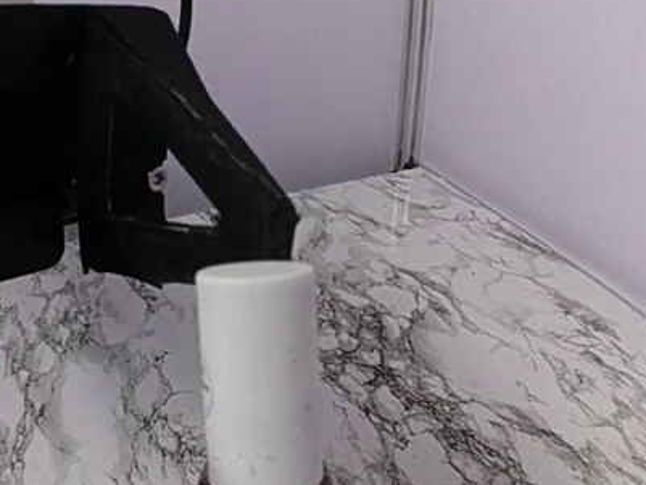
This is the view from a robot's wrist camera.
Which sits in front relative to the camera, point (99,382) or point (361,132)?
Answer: point (99,382)
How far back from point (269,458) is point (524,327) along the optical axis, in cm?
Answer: 46.7
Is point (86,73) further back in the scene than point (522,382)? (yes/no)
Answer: No.
